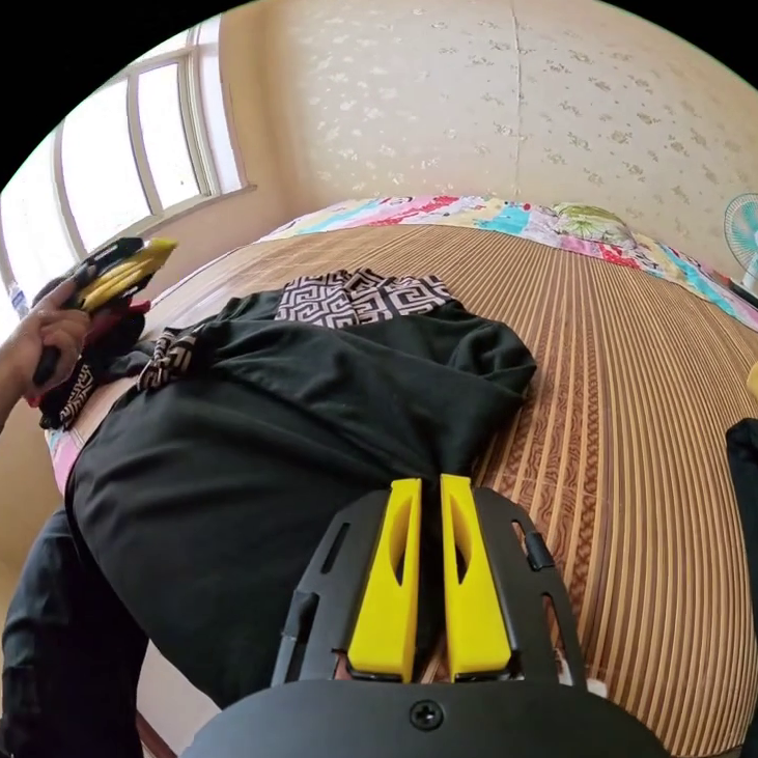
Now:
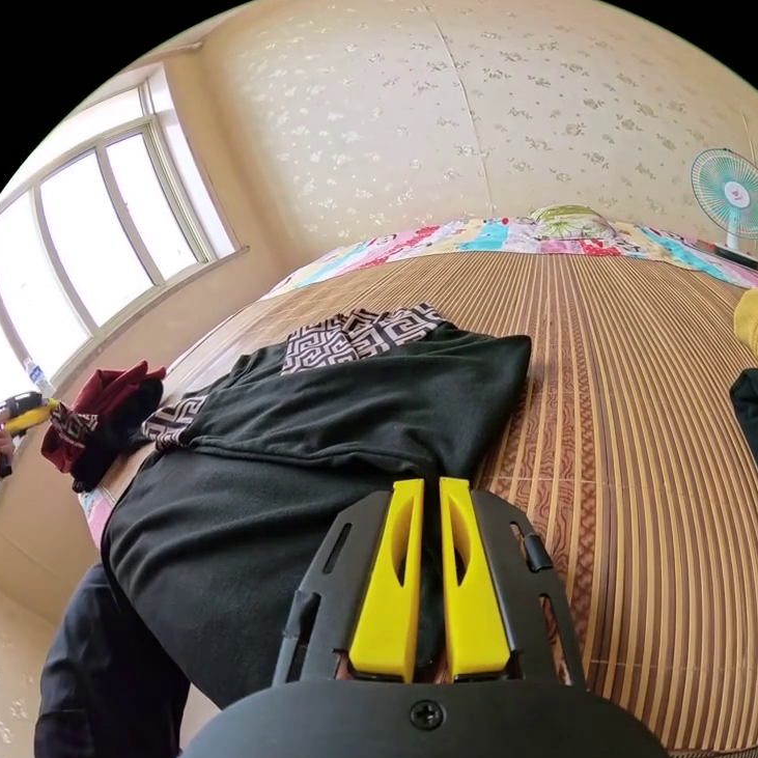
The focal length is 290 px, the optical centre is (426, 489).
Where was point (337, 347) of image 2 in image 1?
[336, 306]
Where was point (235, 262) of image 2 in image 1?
[239, 199]
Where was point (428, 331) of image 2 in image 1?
[435, 306]
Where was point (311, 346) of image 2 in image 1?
[308, 300]
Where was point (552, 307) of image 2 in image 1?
[567, 307]
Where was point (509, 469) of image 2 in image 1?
[514, 467]
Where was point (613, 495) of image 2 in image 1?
[610, 511]
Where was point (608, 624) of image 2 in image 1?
[594, 632]
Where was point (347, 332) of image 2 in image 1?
[349, 291]
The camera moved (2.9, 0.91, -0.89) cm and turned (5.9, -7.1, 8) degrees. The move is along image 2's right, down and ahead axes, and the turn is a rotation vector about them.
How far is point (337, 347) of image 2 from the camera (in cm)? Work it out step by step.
Match in image 1: (336, 306)
Lens distortion: too large to triangulate
Depth by eye ~ 38.2 cm
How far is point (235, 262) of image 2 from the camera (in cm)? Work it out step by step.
Match in image 1: (239, 199)
Lens distortion: too large to triangulate
Depth by eye ~ 134.5 cm
